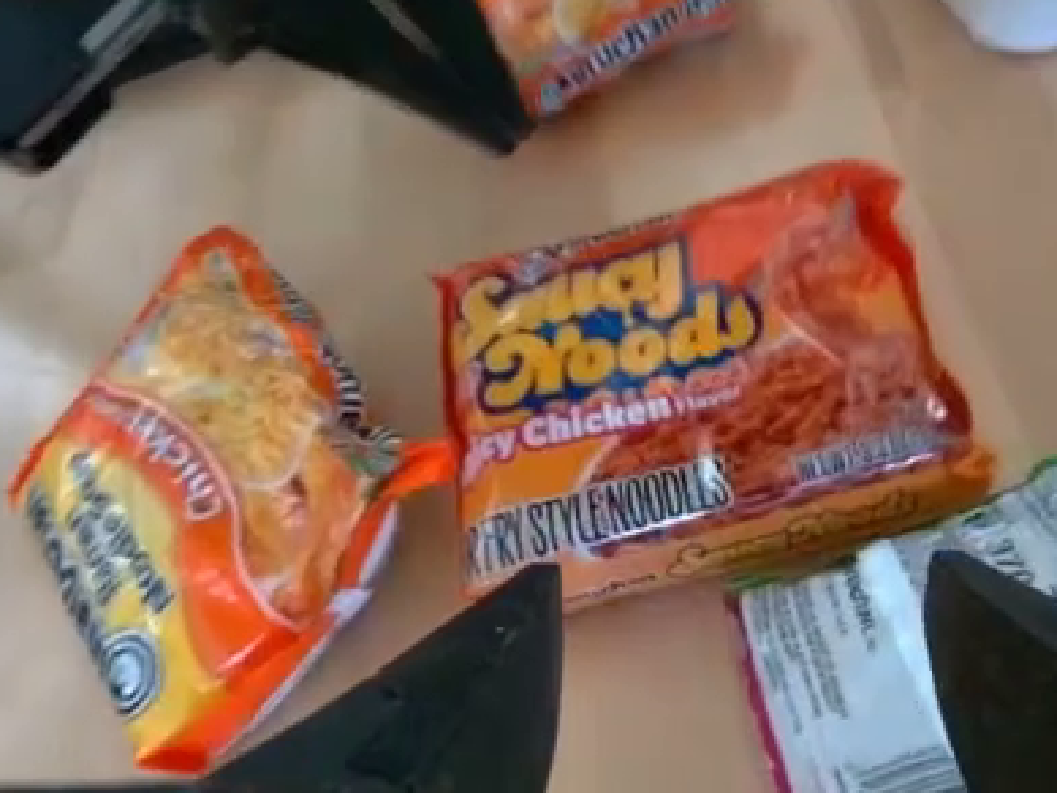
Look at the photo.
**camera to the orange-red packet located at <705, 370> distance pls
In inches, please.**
8.5 in

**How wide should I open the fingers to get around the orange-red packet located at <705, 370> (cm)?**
12.2 cm

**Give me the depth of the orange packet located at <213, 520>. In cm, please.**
23.5 cm

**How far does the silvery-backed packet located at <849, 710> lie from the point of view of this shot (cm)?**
17.4 cm

